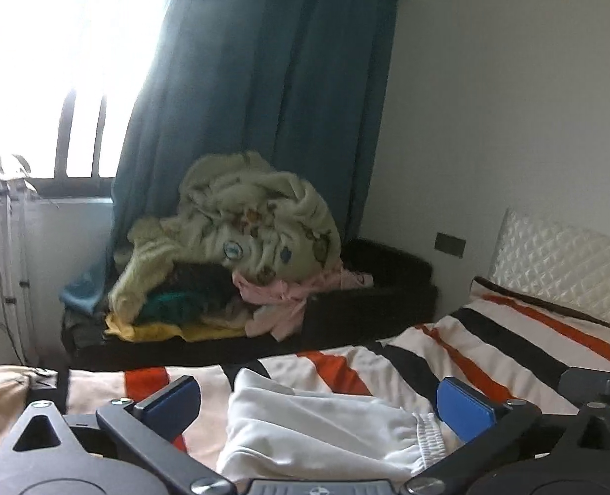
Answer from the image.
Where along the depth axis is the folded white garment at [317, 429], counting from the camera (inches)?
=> Its depth is about 20.4 inches.
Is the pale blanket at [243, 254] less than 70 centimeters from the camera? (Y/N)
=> N.
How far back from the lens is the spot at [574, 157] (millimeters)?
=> The depth is 1086 millimeters.
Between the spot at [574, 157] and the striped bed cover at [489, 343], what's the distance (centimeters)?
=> Estimated: 79.9 centimeters.
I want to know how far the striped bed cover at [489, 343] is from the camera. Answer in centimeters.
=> Close to 96.4 centimeters.
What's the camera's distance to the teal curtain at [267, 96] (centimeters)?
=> Close to 176.5 centimeters.
